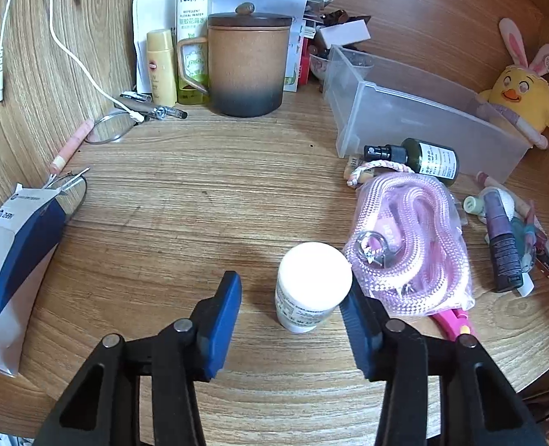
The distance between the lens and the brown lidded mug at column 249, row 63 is 210mm.
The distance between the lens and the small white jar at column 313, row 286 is 92mm.
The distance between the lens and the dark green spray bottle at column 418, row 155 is 184mm.
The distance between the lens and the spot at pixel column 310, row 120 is 271mm.
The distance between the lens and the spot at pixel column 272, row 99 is 255mm.
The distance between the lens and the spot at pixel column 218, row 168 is 205mm.
